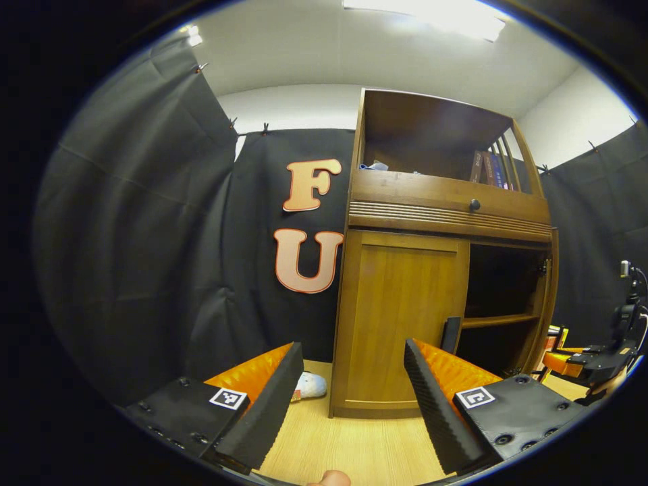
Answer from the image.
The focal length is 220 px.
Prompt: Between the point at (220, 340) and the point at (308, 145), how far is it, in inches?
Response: 47.2 inches

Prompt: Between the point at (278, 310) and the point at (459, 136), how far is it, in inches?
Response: 48.6 inches

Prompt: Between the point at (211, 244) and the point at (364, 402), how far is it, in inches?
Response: 34.6 inches

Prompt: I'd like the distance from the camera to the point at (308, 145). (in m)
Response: 1.079 meters

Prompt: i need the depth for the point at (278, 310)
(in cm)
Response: 100.0 centimeters

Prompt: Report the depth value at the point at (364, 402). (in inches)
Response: 15.0 inches

